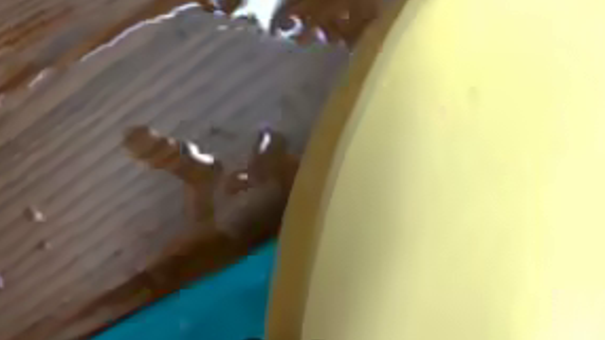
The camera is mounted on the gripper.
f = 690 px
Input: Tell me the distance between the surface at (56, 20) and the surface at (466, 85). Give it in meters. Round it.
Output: ~0.23 meters
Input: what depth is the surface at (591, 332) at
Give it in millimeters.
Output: Its depth is about 171 millimeters.
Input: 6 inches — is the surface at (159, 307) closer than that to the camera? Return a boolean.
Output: false
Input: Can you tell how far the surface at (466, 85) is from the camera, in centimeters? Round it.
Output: The surface at (466, 85) sits about 14 centimeters away.
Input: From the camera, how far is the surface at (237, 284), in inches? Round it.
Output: Depth: 12 inches.
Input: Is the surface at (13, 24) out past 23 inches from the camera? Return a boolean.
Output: false
